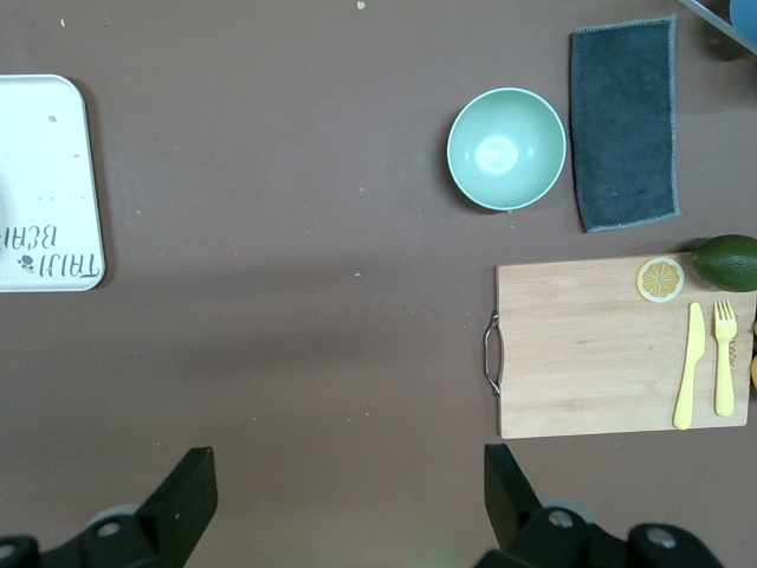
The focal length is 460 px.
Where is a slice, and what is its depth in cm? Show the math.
Position in the image: (660, 278)
Endpoints: (636, 279), (684, 279)
Apparent size = 684 - 636 = 48 px
Actual size ≈ 6.0 cm
Distance from the camera = focal length * actual size / apparent size = 460 * 6.0 / 48 = 57.5 cm
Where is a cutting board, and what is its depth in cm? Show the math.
Position in the image: (593, 354)
Endpoints: (622, 258), (632, 431)
Apparent size = sqrt((632 - 622)^2 + (431 - 258)^2) = 173 px
Actual size ≈ 23.7 cm
Distance from the camera = focal length * actual size / apparent size = 460 * 23.7 / 173 = 63.0 cm
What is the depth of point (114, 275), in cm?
59.9
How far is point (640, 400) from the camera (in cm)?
60.8
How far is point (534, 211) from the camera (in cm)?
57.6
